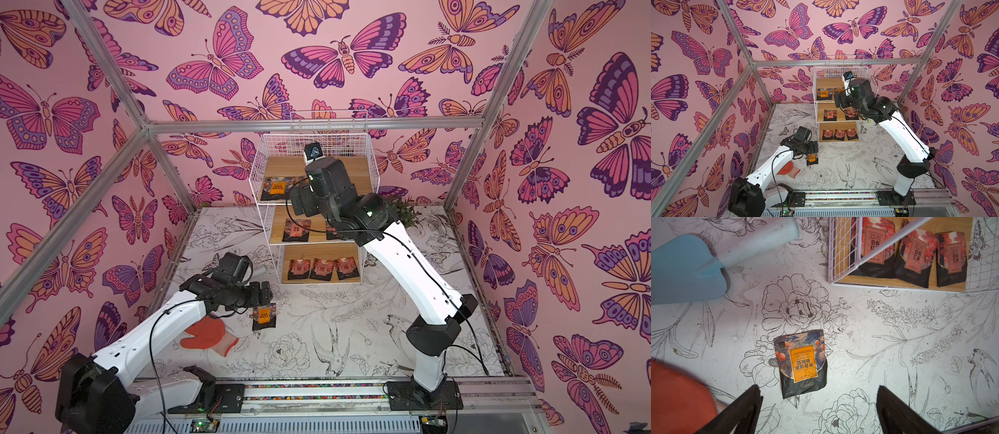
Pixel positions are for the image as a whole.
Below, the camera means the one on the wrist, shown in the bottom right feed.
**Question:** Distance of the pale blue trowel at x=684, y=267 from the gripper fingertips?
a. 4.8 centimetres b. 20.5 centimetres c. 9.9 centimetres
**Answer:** b

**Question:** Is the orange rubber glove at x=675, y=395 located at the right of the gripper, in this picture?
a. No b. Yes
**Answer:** a

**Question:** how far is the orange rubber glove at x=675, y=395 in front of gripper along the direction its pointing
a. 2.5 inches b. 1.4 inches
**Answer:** b

